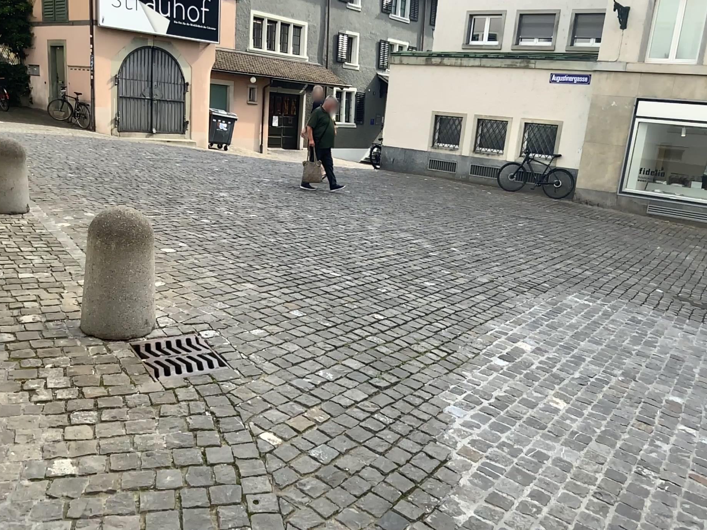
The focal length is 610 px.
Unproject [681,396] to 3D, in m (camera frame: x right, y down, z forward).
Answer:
(2.09, 0.84, 3.94)

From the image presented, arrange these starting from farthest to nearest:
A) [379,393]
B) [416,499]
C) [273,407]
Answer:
1. [379,393]
2. [273,407]
3. [416,499]

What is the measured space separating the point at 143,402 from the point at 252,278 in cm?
216

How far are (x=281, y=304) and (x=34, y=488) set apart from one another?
2375 millimetres

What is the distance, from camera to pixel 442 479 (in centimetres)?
248

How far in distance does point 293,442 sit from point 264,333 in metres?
1.25

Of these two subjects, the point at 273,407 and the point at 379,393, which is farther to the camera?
the point at 379,393

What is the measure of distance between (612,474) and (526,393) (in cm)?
77

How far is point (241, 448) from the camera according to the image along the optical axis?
95.8 inches

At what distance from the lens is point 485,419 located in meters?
3.07

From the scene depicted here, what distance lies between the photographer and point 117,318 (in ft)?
10.9

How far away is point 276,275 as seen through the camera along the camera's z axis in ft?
16.3

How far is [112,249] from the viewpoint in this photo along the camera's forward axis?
127 inches

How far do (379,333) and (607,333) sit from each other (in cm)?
211

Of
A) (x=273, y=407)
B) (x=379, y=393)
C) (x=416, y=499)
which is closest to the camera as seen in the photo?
(x=416, y=499)

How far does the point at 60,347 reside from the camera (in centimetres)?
312

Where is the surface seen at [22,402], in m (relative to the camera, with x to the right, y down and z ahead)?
(-1.38, 0.57, 2.54)

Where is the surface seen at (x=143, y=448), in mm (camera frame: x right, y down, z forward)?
(-800, 698, 2331)

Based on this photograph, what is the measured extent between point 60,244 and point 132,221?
1998 mm

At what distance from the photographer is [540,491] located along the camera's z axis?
2.53 meters

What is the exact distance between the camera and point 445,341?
4.10 metres
